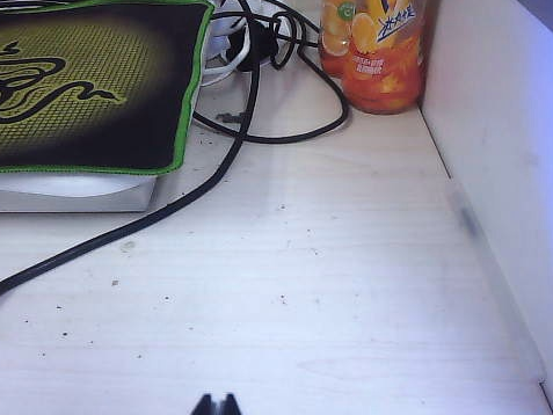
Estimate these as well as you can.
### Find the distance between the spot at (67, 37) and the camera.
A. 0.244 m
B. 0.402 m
B

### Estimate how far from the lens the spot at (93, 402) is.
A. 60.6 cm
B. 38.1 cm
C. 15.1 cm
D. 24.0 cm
D

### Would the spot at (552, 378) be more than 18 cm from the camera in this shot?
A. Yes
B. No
A

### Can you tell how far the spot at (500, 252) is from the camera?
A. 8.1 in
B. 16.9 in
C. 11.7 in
C

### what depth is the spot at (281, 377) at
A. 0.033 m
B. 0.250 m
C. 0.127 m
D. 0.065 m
B

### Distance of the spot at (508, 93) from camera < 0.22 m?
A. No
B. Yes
A

